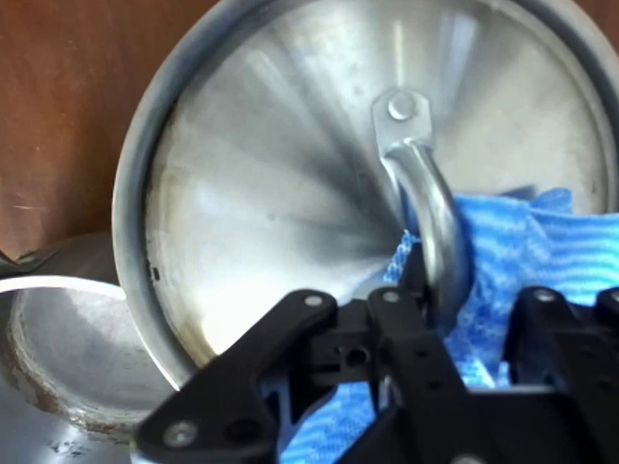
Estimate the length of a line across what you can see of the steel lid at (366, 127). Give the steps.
Physical size ~ 17.9 cm
Edges: (113, 214), (609, 44)
Apparent size = sqrt((609 - 113)**2 + (214 - 44)**2) = 524 px
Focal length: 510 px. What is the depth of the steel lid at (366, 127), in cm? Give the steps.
Distance = focal length * physical size / apparent size = 510 * 17.9 / 524 = 17.4 cm
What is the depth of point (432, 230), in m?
0.144
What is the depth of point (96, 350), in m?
0.289
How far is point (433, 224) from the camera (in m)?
0.144
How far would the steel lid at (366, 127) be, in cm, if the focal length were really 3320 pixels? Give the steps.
Distance = focal length * physical size / apparent size = 3320 * 17.9 / 524 = 113.4 cm
